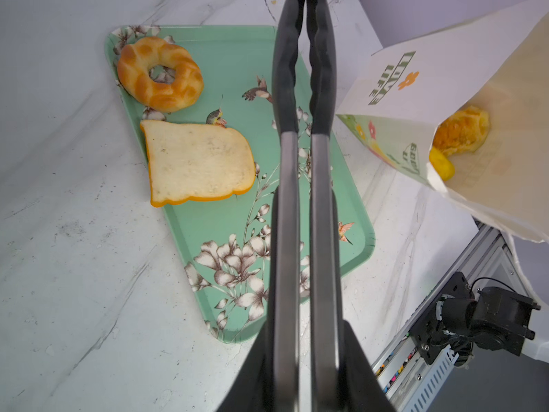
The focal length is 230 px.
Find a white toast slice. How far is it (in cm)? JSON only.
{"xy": [198, 162], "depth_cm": 32.6}
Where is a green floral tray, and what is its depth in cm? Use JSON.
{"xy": [215, 46], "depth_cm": 39.9}
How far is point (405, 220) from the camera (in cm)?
50.2
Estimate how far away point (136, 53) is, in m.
0.319
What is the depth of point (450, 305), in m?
0.453
